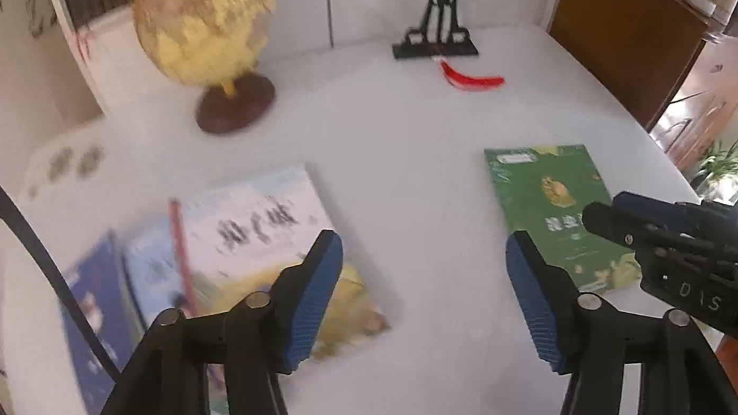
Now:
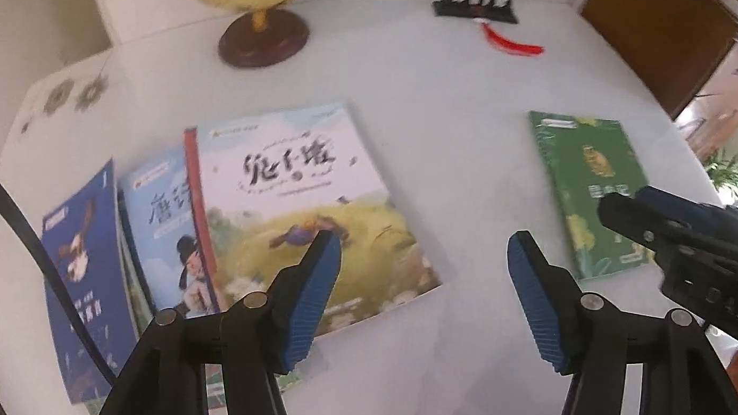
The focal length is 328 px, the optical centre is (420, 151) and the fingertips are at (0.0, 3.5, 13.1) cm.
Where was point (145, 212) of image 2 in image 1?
[144, 273]
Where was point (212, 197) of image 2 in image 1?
[195, 260]
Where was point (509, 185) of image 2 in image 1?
[464, 226]
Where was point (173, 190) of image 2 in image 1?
[164, 255]
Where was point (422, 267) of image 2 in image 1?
[372, 312]
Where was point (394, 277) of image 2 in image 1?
[348, 322]
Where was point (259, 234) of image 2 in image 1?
[235, 290]
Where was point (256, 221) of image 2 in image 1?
[232, 280]
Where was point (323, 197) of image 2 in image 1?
[286, 255]
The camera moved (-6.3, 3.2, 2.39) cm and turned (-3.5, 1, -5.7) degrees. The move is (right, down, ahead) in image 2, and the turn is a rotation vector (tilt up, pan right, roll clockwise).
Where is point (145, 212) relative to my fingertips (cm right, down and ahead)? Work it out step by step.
Match in image 1: (144, 273)
Lens distortion: too large to triangulate
Depth ≈ 21.9 cm
Right of the camera ≈ -25.3 cm
Down from the camera ≈ 5.6 cm
Offset = (right, down, depth) - fingertips = (-25.3, 5.6, 21.9) - (0.0, 3.5, 13.1) = (-25.3, 2.1, 8.8) cm
Between the fingers? no
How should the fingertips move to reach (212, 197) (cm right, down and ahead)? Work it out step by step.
Match in image 1: (195, 260)
Lens distortion: too large to triangulate
Depth ≈ 23.4 cm
Right of the camera ≈ -17.5 cm
Down from the camera ≈ 3.9 cm
Offset = (right, down, depth) - fingertips = (-17.5, 3.9, 23.4) - (0.0, 3.5, 13.1) = (-17.5, 0.4, 10.3) cm
Between the fingers? no
